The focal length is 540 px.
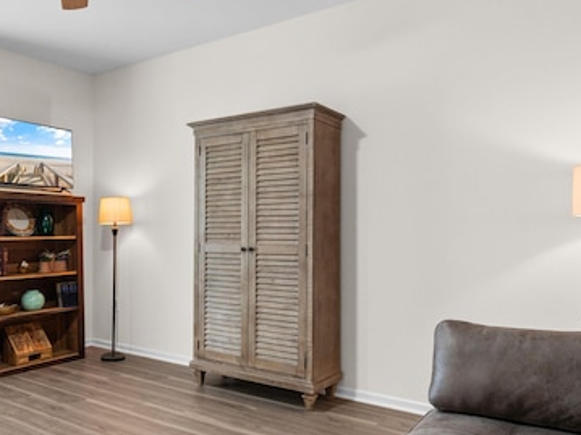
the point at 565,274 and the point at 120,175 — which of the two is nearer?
the point at 565,274

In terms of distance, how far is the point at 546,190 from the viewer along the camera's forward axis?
3.33 metres

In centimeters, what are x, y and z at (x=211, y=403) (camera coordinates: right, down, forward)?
(-54, 125, 358)

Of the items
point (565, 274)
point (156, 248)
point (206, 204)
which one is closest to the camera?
point (565, 274)

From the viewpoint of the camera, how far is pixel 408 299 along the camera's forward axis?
3683 mm

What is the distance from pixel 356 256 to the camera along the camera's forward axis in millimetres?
3854

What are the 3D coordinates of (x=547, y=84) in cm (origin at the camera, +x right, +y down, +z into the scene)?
(141, -74, 335)

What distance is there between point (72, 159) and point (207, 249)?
1956mm

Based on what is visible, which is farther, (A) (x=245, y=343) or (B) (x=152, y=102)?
(B) (x=152, y=102)

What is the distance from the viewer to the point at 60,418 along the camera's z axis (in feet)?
10.3

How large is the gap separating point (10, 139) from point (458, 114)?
11.4 feet

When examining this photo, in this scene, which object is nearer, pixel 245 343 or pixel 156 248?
pixel 245 343

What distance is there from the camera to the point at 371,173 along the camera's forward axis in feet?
12.6

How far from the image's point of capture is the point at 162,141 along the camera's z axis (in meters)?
4.81

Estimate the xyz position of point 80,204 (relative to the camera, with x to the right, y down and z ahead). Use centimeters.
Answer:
(-191, -12, 471)

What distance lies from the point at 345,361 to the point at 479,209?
1.33 meters

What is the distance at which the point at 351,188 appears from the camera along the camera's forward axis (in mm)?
3883

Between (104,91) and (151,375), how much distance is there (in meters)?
2.84

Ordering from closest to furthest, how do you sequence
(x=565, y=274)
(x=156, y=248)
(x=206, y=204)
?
(x=565, y=274) < (x=206, y=204) < (x=156, y=248)

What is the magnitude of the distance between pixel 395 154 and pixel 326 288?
3.27 feet

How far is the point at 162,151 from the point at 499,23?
2.76 m

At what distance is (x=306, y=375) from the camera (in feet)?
11.6

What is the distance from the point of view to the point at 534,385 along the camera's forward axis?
210 centimetres
